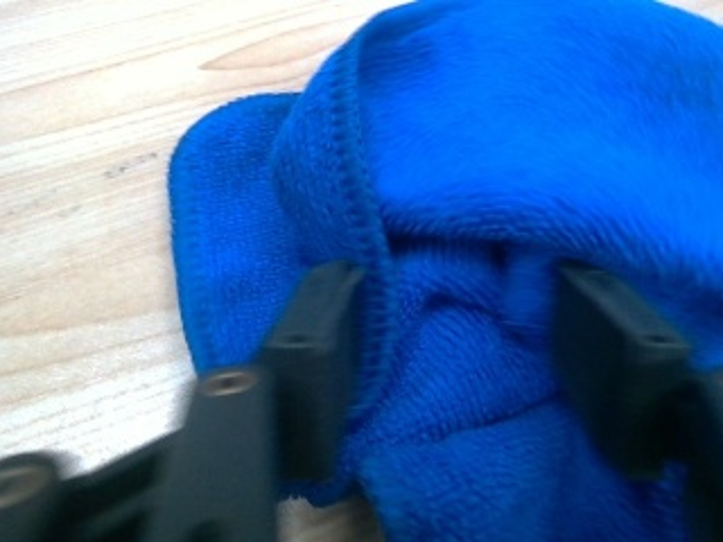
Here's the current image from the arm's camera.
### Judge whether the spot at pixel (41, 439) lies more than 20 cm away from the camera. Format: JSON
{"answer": false}

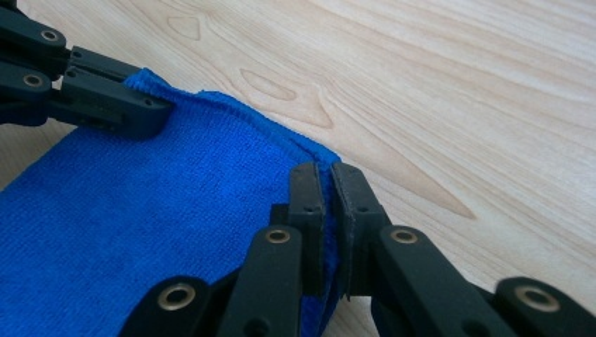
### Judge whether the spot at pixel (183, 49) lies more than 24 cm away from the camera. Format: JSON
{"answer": false}

